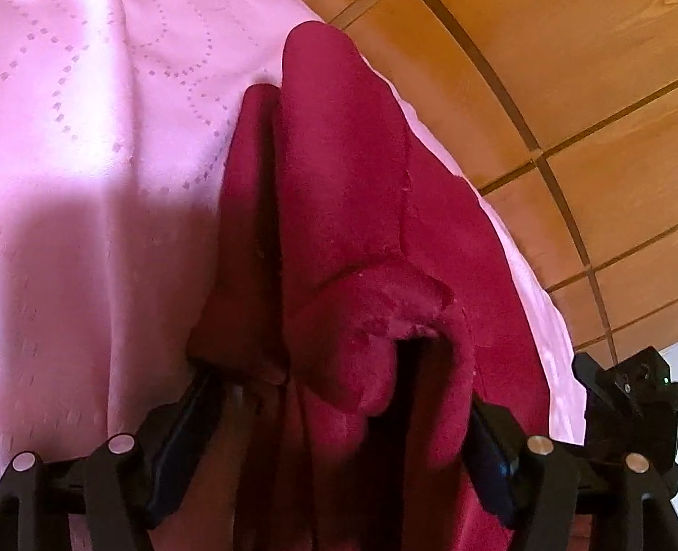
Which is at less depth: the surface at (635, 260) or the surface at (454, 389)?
The surface at (454, 389).
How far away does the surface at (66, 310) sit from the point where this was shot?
About 3.2 inches.
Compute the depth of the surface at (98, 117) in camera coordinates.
About 4.0 inches.
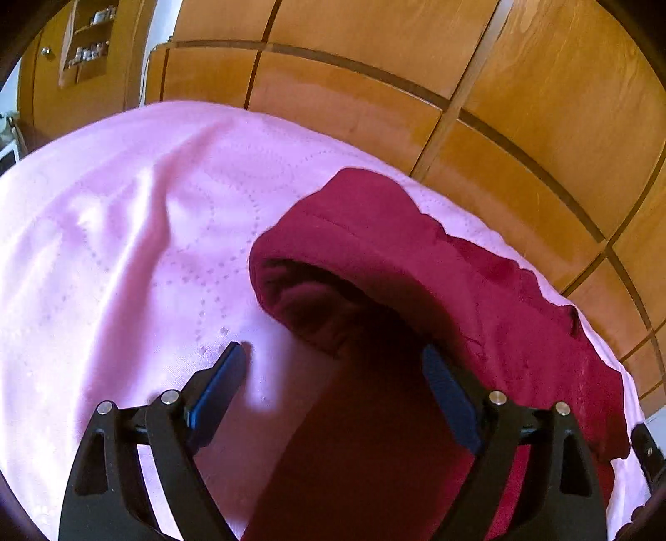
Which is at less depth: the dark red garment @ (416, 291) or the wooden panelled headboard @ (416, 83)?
The dark red garment.
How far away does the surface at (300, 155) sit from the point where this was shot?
About 9.9 inches.
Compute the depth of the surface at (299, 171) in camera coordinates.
About 9.1 inches.
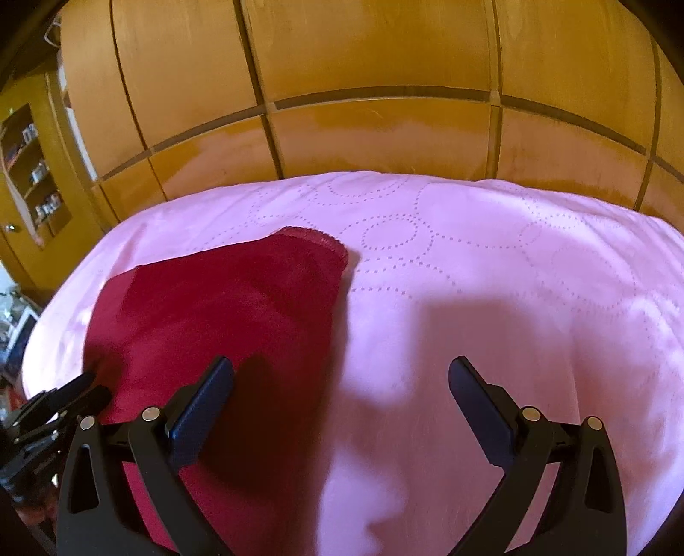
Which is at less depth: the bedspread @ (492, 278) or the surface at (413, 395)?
The surface at (413, 395).
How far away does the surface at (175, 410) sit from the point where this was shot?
About 2.7 inches.
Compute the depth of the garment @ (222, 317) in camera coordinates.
About 6.1 inches.
